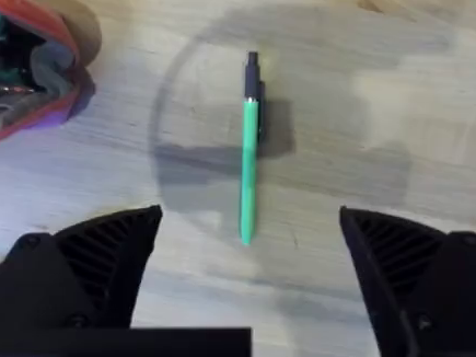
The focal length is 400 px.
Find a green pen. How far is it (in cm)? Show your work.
Location: (253, 72)
Edges: (246, 244), (255, 53)
Size in the image = √((255 - 246)² + (244 - 53)²) = 191 px
Actual size ≈ 14.6 cm
Distance from the camera = focal length · actual size / size in the image = 400 · 14.6 / 191 = 30.6 cm
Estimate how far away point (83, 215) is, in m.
0.32
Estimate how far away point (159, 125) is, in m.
0.30
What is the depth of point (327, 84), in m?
0.29
